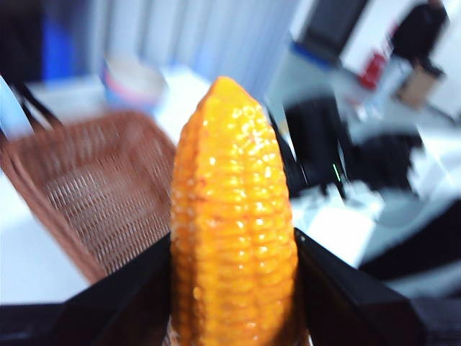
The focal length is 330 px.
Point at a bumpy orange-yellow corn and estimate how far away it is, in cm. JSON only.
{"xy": [234, 254], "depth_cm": 9.5}
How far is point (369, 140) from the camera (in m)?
0.358
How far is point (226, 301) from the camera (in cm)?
9.4
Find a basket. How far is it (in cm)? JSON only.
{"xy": [94, 178], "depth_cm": 47.1}
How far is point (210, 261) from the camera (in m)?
0.096
